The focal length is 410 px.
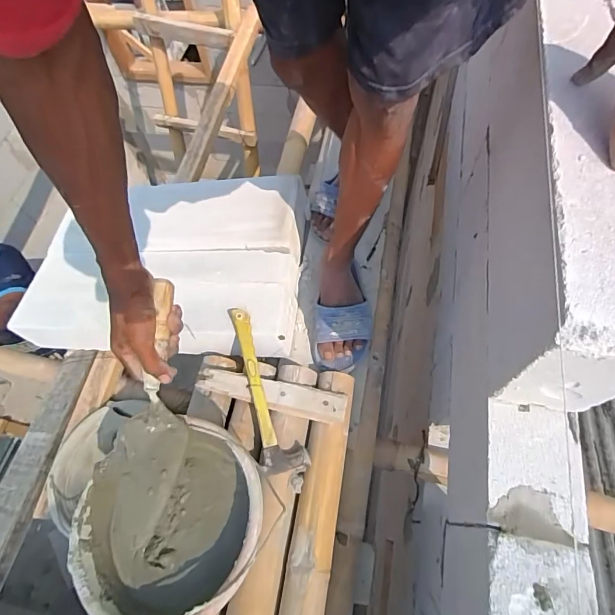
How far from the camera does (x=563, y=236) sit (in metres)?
0.348

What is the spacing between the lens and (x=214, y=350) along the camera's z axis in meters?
0.835

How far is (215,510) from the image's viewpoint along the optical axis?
55.8 centimetres

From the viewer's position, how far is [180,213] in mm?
900

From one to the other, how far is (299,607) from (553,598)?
0.335 m

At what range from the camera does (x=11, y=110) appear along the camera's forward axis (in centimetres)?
32.1

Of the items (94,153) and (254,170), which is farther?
(254,170)

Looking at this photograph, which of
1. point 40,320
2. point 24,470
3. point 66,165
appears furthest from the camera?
point 40,320

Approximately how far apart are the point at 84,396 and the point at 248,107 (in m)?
1.292

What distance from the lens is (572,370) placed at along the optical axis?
1.196ft

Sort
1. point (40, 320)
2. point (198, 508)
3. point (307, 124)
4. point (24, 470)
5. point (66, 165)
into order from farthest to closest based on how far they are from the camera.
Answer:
point (307, 124)
point (40, 320)
point (24, 470)
point (198, 508)
point (66, 165)

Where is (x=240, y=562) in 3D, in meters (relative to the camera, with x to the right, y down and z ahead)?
(-0.078, 0.296, 0.475)

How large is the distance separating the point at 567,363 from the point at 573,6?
0.449 metres

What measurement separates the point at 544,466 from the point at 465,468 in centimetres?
11.5

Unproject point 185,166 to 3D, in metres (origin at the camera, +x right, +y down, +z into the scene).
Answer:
(-0.339, -0.392, 1.134)

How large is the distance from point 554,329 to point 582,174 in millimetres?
156

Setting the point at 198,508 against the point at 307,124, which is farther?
the point at 307,124

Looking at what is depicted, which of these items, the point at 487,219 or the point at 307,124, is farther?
the point at 307,124

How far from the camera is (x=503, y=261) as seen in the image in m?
0.500

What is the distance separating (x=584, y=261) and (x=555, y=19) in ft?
1.131

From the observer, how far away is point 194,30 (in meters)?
1.434

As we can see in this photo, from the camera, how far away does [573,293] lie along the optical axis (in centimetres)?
32.3

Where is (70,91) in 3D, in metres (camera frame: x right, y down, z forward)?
(-0.182, -0.166, 0.315)
